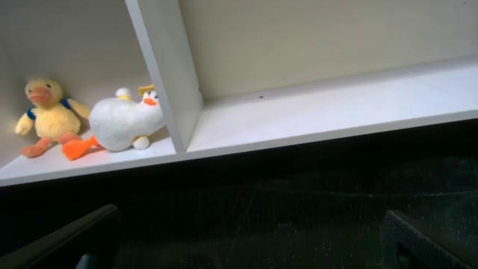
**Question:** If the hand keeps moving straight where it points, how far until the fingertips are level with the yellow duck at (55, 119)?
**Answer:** 30.2 cm.

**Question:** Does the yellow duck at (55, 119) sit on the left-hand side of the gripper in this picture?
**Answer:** Yes.

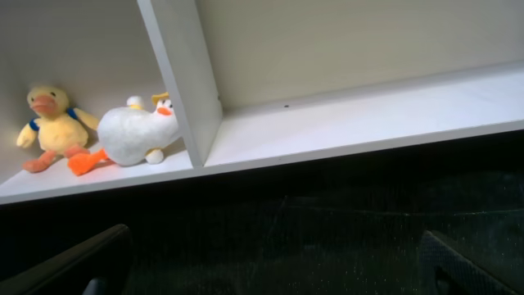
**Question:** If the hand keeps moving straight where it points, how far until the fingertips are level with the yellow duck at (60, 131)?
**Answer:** 30.2 cm.

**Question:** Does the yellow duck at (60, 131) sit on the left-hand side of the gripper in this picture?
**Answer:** Yes.

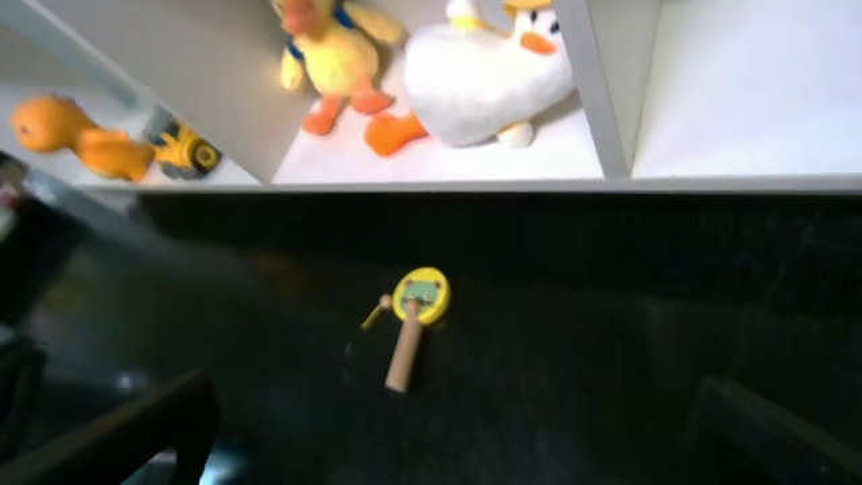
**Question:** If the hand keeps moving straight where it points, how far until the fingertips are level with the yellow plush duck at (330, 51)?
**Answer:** 34.0 cm.

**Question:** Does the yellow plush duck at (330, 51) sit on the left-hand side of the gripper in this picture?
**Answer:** Yes.

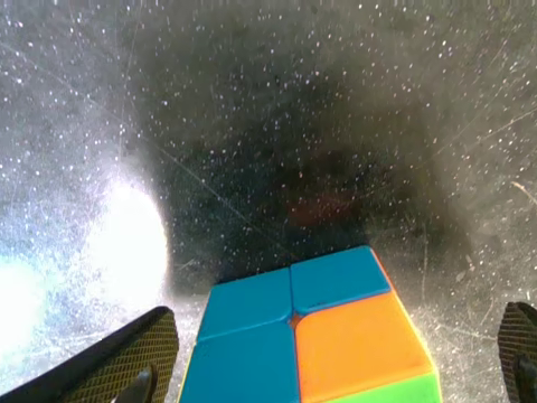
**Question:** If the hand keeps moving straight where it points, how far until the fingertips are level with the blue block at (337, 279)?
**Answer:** 0.6 cm.

